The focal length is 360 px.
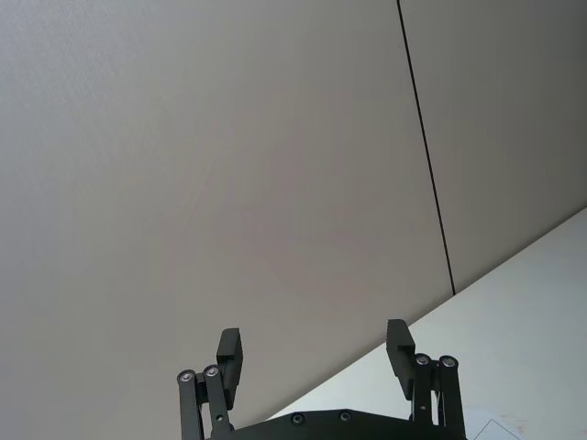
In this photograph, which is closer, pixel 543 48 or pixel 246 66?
pixel 246 66

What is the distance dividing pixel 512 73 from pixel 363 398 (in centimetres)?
48.3

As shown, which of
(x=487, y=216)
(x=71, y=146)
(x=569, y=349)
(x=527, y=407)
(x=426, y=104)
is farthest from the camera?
(x=487, y=216)

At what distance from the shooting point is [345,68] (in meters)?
0.391

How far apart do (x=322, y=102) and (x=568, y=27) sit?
0.467 meters

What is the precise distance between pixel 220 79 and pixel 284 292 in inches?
8.86

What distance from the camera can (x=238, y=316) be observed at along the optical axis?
0.370 meters

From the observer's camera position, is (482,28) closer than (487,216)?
Yes

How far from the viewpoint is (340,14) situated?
0.381m

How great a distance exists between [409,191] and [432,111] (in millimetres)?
106

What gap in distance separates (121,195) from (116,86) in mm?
90

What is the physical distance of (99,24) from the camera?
0.285 metres

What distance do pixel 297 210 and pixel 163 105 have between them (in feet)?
0.540

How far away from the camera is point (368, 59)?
1.322ft

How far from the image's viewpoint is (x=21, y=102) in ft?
0.881

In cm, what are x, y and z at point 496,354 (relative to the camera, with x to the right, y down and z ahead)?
(21.5, 14.9, 38.2)

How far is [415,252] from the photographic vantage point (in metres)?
0.471

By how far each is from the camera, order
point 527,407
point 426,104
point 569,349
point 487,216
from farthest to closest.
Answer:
point 487,216 → point 426,104 → point 569,349 → point 527,407

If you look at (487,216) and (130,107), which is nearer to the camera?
(130,107)

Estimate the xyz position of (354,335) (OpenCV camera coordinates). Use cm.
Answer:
(7.3, 14.8, 44.0)

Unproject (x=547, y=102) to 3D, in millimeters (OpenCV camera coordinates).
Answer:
(394, -176, 560)

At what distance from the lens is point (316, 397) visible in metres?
0.385

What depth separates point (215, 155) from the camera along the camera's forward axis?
1.112ft
